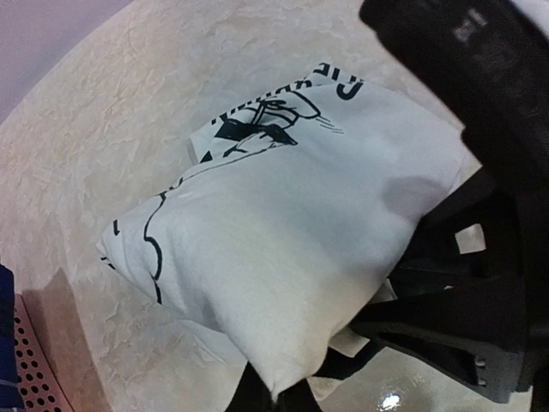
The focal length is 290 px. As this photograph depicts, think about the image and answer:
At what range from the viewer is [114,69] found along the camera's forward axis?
318 mm

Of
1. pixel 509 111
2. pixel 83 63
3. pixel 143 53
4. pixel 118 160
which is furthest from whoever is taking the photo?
pixel 83 63

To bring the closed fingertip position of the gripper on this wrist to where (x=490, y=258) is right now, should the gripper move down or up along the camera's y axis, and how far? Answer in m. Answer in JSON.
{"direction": "up", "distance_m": 0.029}

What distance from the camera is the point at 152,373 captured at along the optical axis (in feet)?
0.696

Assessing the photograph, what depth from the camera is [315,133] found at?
18.4cm

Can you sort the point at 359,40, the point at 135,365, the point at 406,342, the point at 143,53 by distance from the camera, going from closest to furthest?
1. the point at 406,342
2. the point at 135,365
3. the point at 359,40
4. the point at 143,53

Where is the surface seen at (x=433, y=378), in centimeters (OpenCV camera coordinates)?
(11.7, 12.8, 16.4)

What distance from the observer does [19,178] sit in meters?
0.326

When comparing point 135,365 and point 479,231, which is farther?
point 135,365

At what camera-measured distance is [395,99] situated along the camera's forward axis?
0.621 ft

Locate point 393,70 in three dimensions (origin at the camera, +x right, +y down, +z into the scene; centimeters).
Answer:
(10.7, -11.7, 22.8)

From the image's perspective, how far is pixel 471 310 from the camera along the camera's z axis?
6.4 centimetres

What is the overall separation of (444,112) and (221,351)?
0.265 meters

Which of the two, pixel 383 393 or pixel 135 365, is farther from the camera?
pixel 135 365

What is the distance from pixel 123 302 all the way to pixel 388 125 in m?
0.263

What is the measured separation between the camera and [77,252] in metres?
0.261

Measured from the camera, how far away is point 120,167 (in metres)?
0.271

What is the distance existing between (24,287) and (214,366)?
0.287 metres

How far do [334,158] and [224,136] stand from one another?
81mm

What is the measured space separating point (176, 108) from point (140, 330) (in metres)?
0.213

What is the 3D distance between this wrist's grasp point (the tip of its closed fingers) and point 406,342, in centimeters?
5.4

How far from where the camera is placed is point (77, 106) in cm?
32.0

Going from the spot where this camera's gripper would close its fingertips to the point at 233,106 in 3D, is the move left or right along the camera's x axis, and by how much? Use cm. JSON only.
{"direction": "left", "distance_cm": 3.5}

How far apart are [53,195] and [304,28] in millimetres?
347

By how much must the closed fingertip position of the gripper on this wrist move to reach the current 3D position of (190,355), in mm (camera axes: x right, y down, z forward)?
(-67, 72, 117)

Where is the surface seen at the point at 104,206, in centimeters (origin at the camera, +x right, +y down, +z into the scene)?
(-17.1, 0.5, 26.5)

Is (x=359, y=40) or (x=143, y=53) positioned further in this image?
(x=143, y=53)
